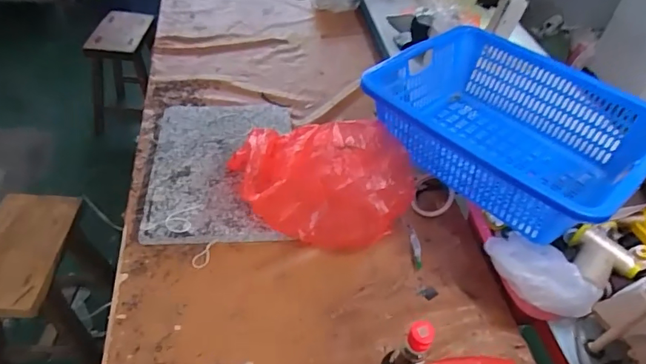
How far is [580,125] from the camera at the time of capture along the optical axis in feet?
3.454

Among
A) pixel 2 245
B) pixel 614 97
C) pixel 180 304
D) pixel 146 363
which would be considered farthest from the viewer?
pixel 2 245

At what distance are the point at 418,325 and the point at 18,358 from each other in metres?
1.194

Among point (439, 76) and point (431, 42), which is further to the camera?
point (439, 76)

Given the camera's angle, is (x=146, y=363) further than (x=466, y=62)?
No

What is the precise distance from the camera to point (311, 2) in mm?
1683

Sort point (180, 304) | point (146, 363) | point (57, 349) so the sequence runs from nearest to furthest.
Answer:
point (146, 363)
point (180, 304)
point (57, 349)

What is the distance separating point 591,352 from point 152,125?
1.009m

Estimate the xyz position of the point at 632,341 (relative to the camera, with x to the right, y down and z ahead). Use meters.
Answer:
(0.452, 0.233, 0.680)

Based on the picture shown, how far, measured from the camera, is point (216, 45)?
143.3 centimetres

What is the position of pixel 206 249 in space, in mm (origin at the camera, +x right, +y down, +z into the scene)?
(-218, 126, 868)

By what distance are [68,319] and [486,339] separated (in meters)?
1.050

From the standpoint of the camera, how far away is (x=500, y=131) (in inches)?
44.87

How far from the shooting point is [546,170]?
41.15 inches

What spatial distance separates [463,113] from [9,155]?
72.39 inches

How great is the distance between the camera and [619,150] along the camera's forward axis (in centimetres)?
99.2

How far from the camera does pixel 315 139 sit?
883mm

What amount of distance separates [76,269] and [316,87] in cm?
87.6

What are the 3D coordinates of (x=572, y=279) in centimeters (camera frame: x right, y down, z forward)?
(40.1, 15.7, 74.6)

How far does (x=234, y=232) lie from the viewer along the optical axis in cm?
88.4

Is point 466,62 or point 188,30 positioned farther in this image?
point 188,30

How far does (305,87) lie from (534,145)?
2.012ft

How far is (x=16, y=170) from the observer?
6.226 ft
